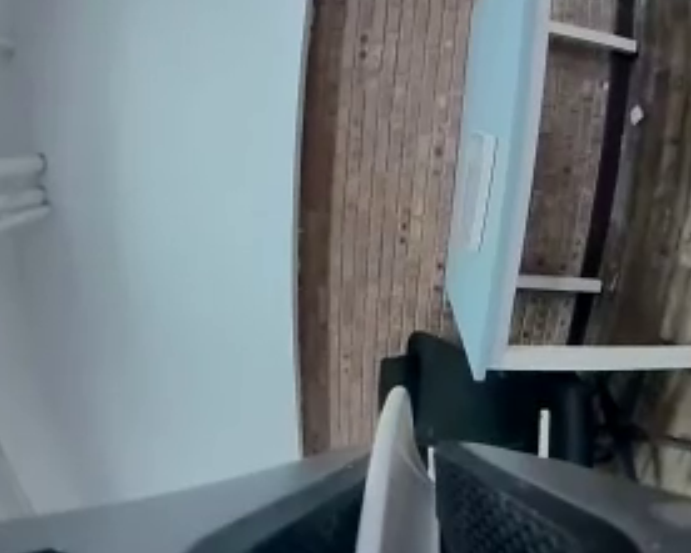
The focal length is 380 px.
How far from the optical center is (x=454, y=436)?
1592mm

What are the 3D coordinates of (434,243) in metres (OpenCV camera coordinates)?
(0.429, -0.159, 1.791)

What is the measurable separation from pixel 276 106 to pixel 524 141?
3.757ft

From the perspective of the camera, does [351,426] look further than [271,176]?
Yes

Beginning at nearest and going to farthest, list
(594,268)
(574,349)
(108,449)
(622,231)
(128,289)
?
1. (574,349)
2. (622,231)
3. (594,268)
4. (128,289)
5. (108,449)

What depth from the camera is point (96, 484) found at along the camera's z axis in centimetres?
255.6

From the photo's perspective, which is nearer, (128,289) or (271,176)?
(271,176)

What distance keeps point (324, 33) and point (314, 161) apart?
1.990 ft

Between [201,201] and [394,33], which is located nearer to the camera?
[394,33]

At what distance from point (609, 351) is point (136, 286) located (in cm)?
217.1

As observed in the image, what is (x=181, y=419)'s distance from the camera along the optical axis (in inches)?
86.29

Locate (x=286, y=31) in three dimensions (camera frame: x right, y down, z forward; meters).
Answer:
(-0.287, -1.055, 1.487)

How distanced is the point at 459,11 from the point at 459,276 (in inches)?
48.42

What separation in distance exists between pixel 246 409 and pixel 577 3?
2724mm

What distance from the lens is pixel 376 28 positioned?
1.55m

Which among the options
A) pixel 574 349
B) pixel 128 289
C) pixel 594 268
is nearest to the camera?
pixel 574 349

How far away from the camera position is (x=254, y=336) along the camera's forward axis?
193.6 cm

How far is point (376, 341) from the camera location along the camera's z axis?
2.00 meters

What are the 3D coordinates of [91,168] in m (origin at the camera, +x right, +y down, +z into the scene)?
(-1.340, -0.543, 1.817)

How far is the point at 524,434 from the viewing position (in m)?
1.39

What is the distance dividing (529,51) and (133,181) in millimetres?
1822

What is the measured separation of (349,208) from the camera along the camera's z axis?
5.948ft

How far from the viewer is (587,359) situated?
38.31 inches
